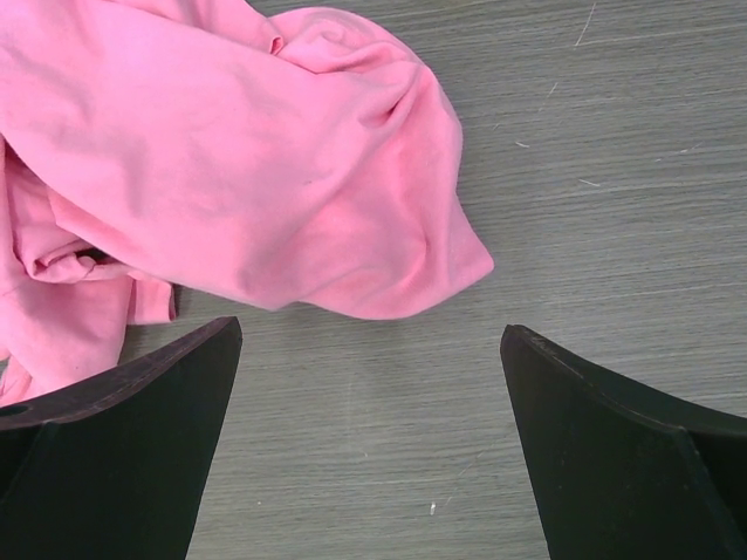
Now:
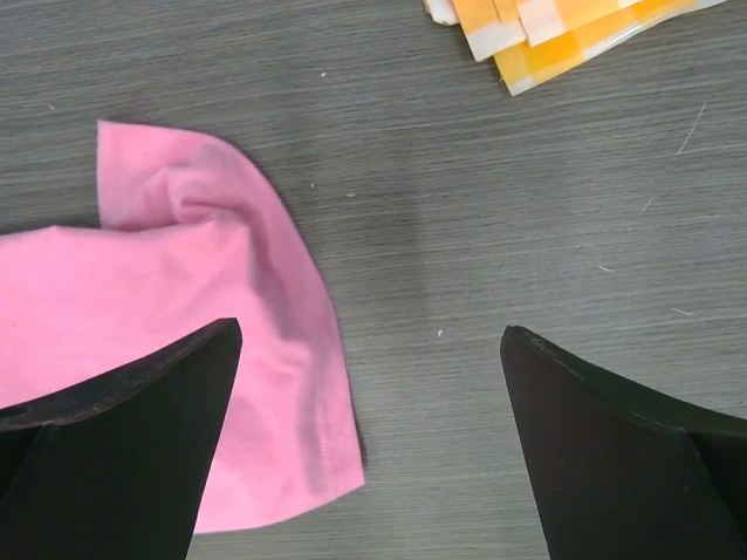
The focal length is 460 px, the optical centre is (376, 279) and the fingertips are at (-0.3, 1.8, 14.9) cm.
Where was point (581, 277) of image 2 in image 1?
[501, 151]
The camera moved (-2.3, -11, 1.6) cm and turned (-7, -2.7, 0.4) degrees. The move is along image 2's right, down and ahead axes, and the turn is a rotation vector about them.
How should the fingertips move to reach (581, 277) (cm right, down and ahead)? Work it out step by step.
Same point in image 1: (501, 151)
Lens distortion: small
With the camera's turn undone = (501, 151) rotated by (7, 2.7, -0.4) degrees = (530, 85)
Parallax in y = 85 − 277 = -192 px
Pixels from centre = 85 − 279 = -194 px
Depth = (focal length × move down − pixels from centre × move ahead) / parallax = (460 × (-11) − (-194) × 1.6) / (-192) = (-5060 − (-310.4)) / (-192) = -4749.6 / (-192) = 24.7 cm
Right of the camera = (x − centre x) × depth / focal length = (581 − 376) × 24.7 / 460 = 11.0 cm
Down from the camera = (y − centre y) × depth / focal length = (277 − 279) × 24.7 / 460 = -0.1 cm
From the fingertips = (right, down, depth) − fingertips = (11.0, -0.1, 24.7) − (-0.3, 1.8, 14.9) = (11.3, -1.9, 9.8) cm
Is that point where the fingertips would close? no
